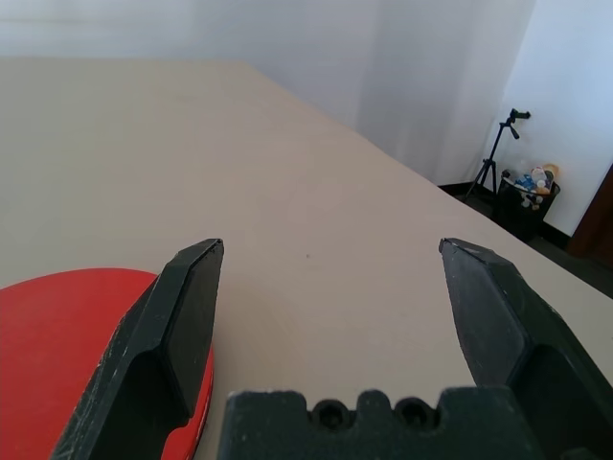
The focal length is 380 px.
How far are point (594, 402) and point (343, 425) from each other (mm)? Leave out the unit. 44
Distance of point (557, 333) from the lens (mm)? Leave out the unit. 75
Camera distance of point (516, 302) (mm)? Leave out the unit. 83
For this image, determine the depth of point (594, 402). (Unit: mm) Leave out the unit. 64
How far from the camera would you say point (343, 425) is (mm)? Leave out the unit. 59
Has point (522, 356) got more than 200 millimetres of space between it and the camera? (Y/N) N
